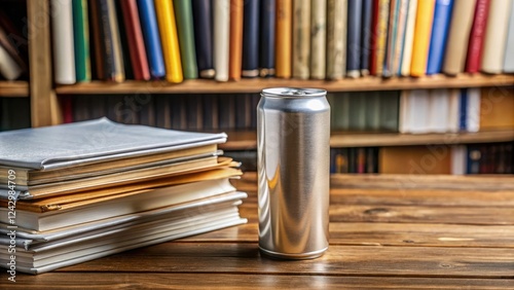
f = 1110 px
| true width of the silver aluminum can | 2.5 inches |
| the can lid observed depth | 39.9 inches |
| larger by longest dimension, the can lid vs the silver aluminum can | the silver aluminum can |
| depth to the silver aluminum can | 39.6 inches |
